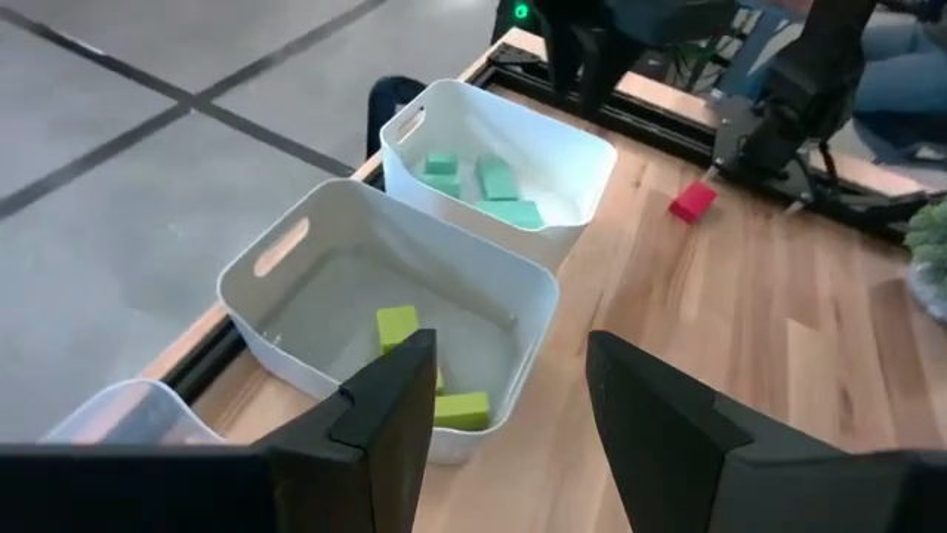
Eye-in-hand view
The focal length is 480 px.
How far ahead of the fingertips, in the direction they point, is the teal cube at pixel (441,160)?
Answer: 391 millimeters
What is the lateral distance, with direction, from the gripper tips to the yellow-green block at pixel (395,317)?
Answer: 71 millimeters left
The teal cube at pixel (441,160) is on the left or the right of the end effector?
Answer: left
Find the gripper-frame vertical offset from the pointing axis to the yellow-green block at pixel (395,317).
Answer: 99 millimeters down
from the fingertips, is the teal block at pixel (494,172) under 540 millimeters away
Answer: yes
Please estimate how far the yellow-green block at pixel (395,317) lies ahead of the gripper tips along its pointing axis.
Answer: 226 millimeters
